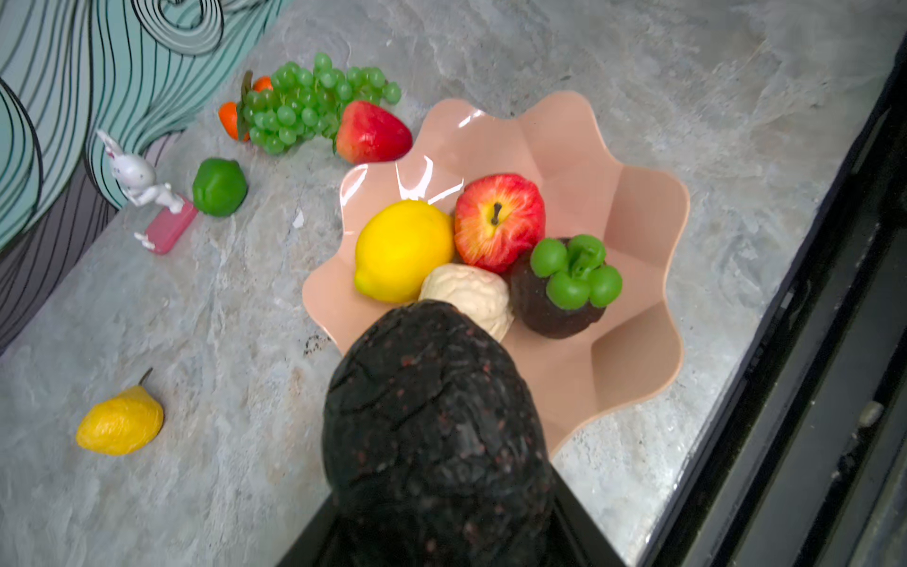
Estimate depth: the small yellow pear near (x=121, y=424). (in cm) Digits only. 28.7
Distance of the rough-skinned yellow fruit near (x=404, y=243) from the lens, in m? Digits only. 0.218
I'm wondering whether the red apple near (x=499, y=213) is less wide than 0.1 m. yep
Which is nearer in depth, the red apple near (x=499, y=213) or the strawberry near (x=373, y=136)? red apple
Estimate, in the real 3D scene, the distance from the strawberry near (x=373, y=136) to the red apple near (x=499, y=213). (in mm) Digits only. 178
